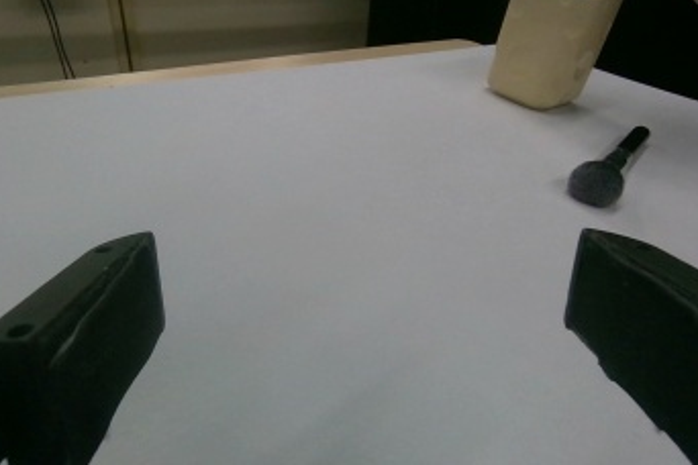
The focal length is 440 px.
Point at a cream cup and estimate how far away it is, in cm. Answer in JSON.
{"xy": [554, 41], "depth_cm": 41.3}
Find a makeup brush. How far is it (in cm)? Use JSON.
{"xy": [607, 168], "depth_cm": 30.7}
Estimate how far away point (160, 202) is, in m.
0.267
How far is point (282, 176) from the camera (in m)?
0.304
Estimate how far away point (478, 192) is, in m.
0.312
